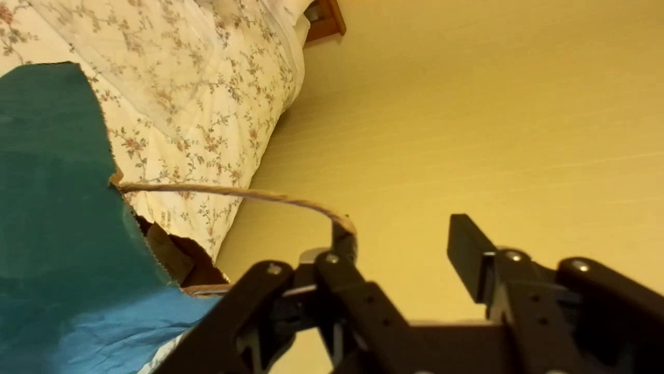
Would the wall @ x=467, y=104 be more than 300 cm from the camera in this shot?
A. No B. Yes
A
From the camera's point of view, is the spot at pixel x=248, y=245 more than 200 cm away?
A. Yes B. No
B
quick q: the spot at pixel x=336, y=139 farther from cam than the spot at pixel x=190, y=223?
A. Yes B. No
A
So how far away from us is the spot at pixel x=516, y=26 in this picture?
A. 221 cm B. 149 cm
B
Of the spot at pixel x=202, y=329 and the spot at pixel x=464, y=60, is the latter farther from the camera?
A. Yes B. No
A
Compute the depth of the spot at pixel x=131, y=34 in camera coordinates.
A. 79 cm B. 18 cm C. 38 cm
A
What is the direct line distance between the spot at pixel x=336, y=139 and the spot at pixel x=248, y=245?
A. 56 cm B. 121 cm C. 82 cm D. 177 cm
A
